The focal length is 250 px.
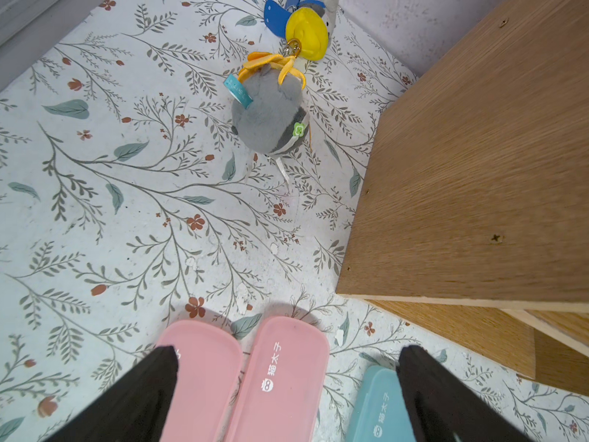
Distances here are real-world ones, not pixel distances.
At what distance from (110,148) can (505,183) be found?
315 millimetres

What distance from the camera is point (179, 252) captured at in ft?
0.767

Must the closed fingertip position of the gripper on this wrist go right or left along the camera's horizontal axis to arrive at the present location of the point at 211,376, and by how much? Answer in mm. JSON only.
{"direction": "left", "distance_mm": 72}

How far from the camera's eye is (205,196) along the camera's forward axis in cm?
25.3

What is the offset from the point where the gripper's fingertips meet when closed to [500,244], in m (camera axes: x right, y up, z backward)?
(0.116, 0.038, -0.043)

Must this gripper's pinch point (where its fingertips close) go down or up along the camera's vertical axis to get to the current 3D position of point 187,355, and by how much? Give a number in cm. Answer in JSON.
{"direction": "down", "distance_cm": 5.5}

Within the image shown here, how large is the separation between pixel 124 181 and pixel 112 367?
0.489ft

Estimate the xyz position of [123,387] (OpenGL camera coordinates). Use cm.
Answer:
(-4.8, -4.4, -7.0)

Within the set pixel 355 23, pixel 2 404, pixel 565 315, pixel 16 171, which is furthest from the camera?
pixel 355 23

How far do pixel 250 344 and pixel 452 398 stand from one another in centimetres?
20.4

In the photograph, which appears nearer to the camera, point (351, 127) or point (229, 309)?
point (229, 309)

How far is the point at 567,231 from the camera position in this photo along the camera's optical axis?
0.114 metres

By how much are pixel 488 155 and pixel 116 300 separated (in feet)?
0.997

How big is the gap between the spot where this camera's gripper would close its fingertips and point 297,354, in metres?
0.149

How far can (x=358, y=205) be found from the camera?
0.316 meters

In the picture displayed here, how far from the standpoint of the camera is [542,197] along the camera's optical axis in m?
0.128

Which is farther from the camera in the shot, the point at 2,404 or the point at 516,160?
the point at 2,404

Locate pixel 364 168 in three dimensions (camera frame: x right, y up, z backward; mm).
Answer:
(93, 66, -333)

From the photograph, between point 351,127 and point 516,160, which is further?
point 351,127

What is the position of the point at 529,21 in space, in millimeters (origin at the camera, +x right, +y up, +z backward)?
(172, 137, -180)

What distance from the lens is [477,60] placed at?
0.216 meters

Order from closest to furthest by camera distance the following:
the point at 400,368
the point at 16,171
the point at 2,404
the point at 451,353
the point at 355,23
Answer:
1. the point at 400,368
2. the point at 2,404
3. the point at 16,171
4. the point at 451,353
5. the point at 355,23

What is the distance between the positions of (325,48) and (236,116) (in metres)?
0.163

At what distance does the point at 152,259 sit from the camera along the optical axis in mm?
225

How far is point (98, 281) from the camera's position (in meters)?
0.207

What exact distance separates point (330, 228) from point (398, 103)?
18.6 cm

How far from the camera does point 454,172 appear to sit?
7.46 inches
